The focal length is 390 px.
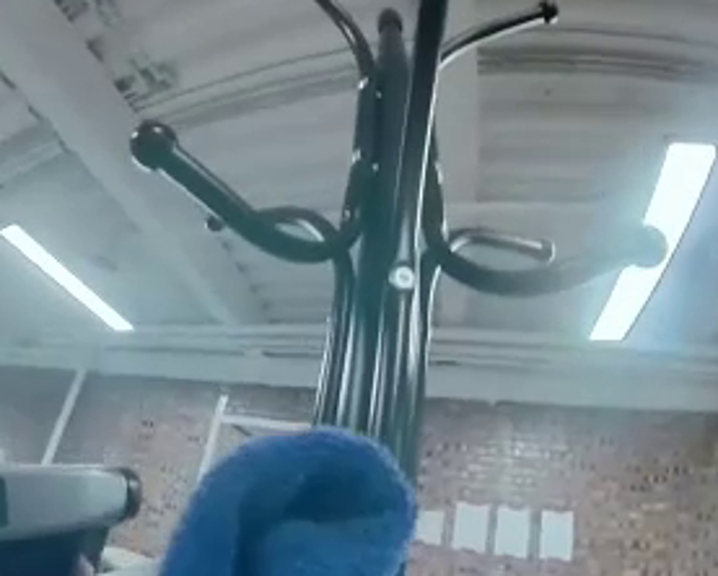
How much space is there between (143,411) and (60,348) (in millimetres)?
1518

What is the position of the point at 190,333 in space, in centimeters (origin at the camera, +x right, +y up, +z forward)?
(-127.9, -32.6, 281.1)

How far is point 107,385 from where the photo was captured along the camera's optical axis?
10.076 ft

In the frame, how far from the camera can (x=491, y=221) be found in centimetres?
215.4

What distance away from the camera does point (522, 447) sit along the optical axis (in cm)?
243.1

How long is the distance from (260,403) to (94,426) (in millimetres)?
1662

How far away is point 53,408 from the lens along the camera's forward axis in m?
2.922

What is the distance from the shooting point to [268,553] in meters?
0.060

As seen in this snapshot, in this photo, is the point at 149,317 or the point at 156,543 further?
the point at 149,317

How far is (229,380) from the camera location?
2952 millimetres

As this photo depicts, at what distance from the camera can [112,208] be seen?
2223 mm

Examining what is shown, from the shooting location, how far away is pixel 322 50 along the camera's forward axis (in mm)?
1551

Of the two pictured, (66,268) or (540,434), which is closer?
(66,268)

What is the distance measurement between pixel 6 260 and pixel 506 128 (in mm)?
3527

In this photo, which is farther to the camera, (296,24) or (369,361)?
(296,24)

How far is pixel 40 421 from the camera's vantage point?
9.329 feet

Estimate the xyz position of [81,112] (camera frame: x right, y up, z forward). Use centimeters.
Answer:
(-114.1, 83.7, 141.2)

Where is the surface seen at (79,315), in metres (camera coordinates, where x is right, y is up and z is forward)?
(-2.585, -0.171, 3.055)

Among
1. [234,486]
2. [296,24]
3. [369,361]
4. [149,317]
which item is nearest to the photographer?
[234,486]

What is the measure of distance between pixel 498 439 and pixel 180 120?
2.619 m

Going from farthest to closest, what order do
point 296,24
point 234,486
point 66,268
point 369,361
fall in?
point 66,268 → point 296,24 → point 369,361 → point 234,486

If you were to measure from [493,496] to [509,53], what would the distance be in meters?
2.294

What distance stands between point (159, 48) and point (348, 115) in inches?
34.74
